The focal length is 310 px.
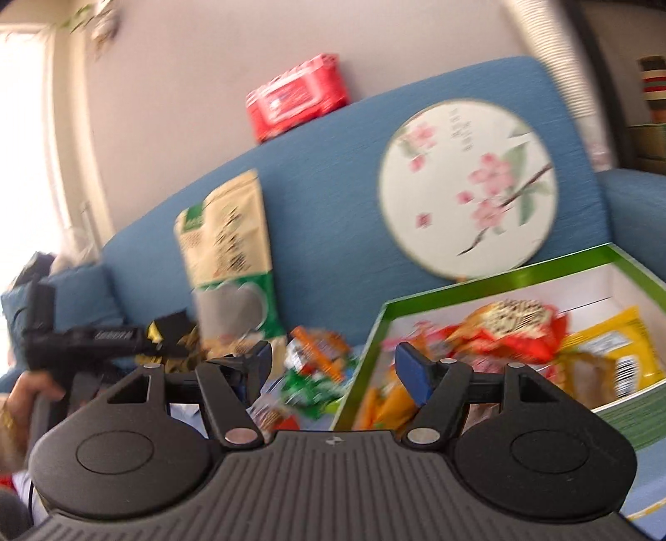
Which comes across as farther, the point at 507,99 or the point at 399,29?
the point at 399,29

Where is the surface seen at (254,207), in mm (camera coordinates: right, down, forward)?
(-111, -85, 400)

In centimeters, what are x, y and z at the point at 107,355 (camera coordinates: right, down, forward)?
(-21.8, 8.0, 22.8)

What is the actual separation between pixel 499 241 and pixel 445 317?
102 millimetres

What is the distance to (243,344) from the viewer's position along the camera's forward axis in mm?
396

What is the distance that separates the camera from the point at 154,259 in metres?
0.563

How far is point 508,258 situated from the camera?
29.5cm

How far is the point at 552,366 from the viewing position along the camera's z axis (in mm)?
152

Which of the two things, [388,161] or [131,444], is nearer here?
[131,444]

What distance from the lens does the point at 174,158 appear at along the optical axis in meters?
0.583

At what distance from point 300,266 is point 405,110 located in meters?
0.248

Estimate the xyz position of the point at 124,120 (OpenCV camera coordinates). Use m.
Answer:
(-0.563, -0.400, 0.610)

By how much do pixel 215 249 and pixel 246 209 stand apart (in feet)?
0.235

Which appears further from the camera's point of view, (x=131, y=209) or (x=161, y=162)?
(x=131, y=209)

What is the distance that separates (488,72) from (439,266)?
0.868ft

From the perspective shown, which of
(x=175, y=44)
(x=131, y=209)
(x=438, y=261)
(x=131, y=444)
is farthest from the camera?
(x=131, y=209)

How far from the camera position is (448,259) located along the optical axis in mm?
328

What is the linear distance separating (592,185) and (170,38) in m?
0.855

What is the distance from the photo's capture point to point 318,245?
0.404 m

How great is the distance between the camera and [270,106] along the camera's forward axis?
0.428 m

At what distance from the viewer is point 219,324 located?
0.402 metres

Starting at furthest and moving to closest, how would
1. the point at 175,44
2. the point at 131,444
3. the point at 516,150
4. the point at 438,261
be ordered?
the point at 175,44 → the point at 438,261 → the point at 516,150 → the point at 131,444

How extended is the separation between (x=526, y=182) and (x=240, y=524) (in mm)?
341
